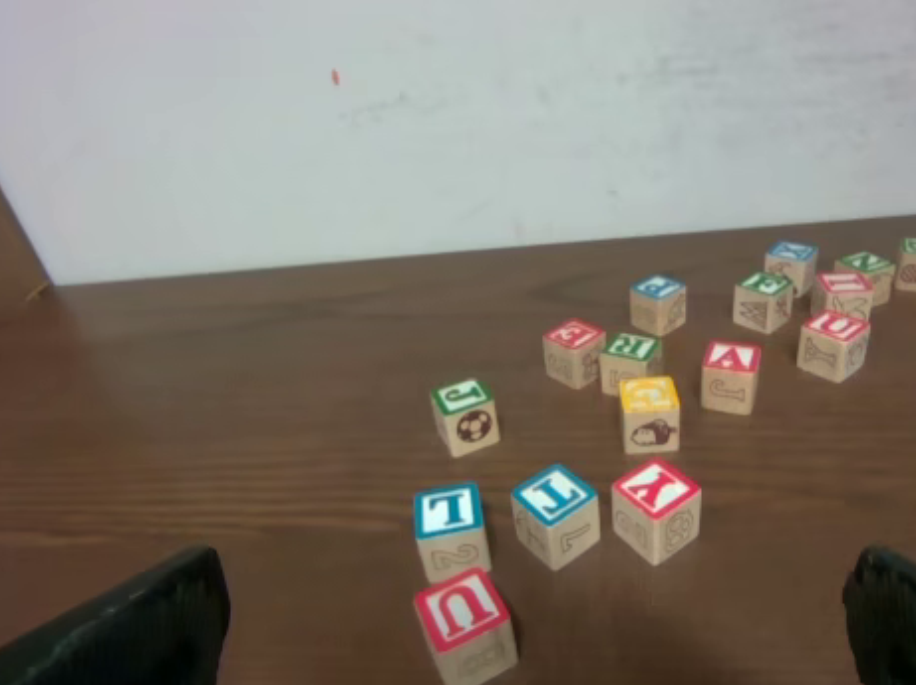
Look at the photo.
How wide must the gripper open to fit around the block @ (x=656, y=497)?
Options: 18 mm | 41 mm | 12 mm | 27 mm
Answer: 41 mm
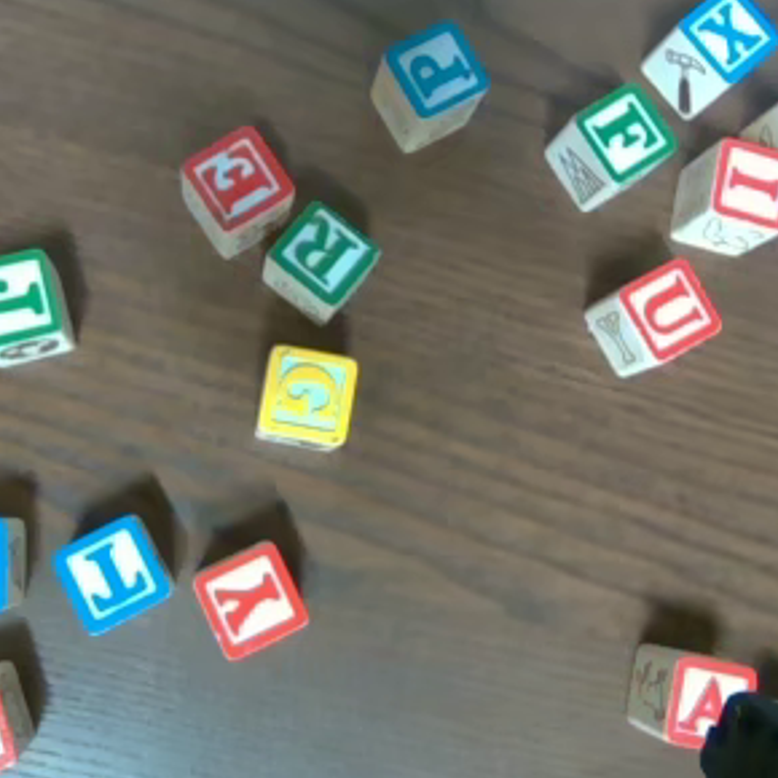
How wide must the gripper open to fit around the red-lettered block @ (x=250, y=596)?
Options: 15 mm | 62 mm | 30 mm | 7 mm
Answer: 30 mm
